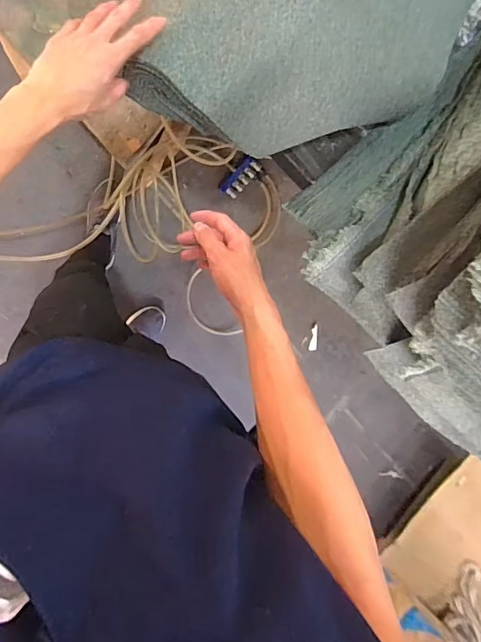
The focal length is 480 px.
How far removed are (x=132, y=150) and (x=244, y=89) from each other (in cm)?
63.0

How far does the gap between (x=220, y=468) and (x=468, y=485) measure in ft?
5.050

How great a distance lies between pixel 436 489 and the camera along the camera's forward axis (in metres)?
1.764

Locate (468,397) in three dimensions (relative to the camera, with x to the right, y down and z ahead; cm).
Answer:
(24.5, 6.9, 60.9)

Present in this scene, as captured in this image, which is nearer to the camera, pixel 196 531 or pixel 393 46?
pixel 196 531

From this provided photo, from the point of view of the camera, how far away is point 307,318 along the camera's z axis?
165.1 cm

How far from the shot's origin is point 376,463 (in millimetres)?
1783

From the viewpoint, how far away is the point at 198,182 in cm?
142.4

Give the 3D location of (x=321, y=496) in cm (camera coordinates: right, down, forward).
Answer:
(6.3, 14.0, 47.3)

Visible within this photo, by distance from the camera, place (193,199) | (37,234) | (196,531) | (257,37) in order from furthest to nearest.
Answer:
1. (193,199)
2. (37,234)
3. (257,37)
4. (196,531)

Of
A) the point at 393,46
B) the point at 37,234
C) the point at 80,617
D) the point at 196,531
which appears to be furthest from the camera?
the point at 37,234

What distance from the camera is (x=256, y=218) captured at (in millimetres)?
1536

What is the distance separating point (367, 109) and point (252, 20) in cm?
20.5

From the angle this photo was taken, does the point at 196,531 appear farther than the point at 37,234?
No

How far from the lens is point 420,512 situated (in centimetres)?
178.6

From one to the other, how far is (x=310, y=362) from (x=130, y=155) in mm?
911

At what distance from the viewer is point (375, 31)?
624mm

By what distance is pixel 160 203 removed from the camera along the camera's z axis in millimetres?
1401

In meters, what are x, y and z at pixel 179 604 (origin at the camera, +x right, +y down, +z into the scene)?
(-0.032, 0.125, 0.254)

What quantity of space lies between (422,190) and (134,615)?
0.649 meters

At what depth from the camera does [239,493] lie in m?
0.388

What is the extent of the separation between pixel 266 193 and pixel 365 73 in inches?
34.88

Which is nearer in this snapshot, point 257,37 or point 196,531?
point 196,531
